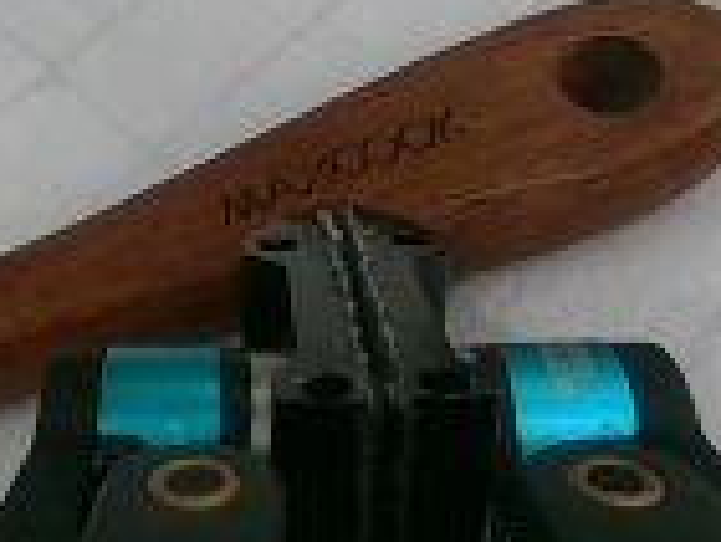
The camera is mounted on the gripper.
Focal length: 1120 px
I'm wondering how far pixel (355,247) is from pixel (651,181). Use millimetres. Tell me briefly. A string stretched from pixel (651,181) to pixel (355,247) would measure 37 mm.
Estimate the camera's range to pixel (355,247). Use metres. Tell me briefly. Pixel (355,247) is at a depth of 0.090 m.
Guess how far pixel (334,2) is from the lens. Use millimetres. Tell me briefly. The estimated depth of pixel (334,2) from the camera is 138 mm.
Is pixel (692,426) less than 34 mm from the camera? No.
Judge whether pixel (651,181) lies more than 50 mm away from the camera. Yes.
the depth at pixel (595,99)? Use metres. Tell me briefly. The estimated depth of pixel (595,99) from the camera is 0.117 m.
